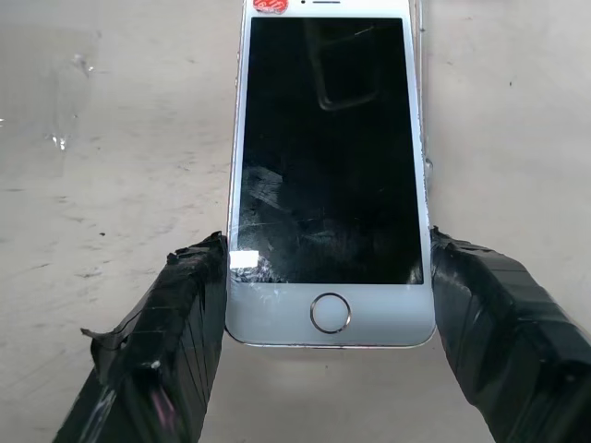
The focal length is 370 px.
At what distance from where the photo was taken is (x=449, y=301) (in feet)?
0.274

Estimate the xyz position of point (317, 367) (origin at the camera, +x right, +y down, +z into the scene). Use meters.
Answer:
(0.008, 0.044, 0.110)

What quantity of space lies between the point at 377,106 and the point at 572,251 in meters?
0.083

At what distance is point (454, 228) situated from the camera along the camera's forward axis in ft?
0.401

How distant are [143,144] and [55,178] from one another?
1.22 inches

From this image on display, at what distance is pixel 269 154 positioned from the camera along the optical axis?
0.106 m

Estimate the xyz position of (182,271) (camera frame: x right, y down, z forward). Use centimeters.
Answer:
(-2.3, 1.1, 7.7)

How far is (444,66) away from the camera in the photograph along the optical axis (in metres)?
0.134

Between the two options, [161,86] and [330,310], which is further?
[161,86]

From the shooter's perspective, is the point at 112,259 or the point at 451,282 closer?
the point at 451,282

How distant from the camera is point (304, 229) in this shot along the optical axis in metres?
0.100

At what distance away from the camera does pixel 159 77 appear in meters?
0.129

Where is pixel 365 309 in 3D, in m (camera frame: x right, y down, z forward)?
(0.019, 0.023, 0.093)

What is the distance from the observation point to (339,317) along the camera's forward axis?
93mm

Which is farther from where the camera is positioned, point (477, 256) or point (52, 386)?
point (52, 386)

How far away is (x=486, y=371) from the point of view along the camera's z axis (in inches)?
2.68

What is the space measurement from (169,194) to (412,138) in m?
0.079

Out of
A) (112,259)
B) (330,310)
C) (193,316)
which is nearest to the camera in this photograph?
(193,316)

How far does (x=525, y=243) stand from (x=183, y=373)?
0.116 m

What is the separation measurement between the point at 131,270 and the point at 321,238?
6.3 cm

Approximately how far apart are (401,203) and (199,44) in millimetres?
91

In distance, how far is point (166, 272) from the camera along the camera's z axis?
78mm

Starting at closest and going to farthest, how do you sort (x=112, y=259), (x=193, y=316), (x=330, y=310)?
(x=193, y=316), (x=330, y=310), (x=112, y=259)
